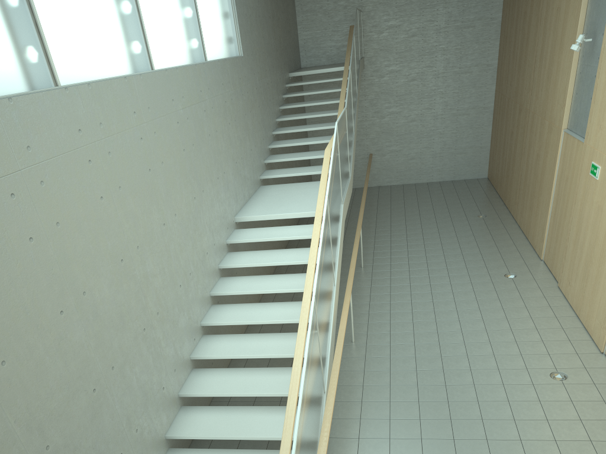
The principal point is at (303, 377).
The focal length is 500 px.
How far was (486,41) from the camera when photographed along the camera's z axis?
11.7 meters

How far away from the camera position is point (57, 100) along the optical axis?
3.41 meters

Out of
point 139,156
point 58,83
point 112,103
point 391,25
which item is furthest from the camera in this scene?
point 391,25

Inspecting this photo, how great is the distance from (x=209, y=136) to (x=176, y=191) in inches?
56.4

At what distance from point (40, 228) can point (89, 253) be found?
0.52m

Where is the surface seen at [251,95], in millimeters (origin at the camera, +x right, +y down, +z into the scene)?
(-832, -4536, 8082)

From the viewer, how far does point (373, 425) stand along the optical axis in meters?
5.47

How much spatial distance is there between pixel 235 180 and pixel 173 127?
2.09 meters

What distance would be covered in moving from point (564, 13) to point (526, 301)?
419 cm

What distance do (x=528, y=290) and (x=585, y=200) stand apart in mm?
1526

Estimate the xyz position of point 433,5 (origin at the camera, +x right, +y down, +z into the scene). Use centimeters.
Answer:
(298, -851, 1149)

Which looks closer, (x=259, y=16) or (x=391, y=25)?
(x=259, y=16)

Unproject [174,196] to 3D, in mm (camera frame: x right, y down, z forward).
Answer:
(-1333, -1874, 5206)

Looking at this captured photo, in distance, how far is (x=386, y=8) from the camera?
11.6 meters

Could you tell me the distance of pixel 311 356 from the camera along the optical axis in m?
4.21

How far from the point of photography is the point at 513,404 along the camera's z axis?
5.51 metres

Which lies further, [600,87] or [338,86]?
[338,86]

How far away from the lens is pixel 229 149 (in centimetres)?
699

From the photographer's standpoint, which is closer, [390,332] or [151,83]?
[151,83]

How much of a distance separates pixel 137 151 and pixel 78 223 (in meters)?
1.25

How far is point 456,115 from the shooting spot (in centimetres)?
1266

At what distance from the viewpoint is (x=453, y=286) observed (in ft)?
26.6

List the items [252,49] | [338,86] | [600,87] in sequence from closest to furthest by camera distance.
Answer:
[600,87] < [252,49] < [338,86]
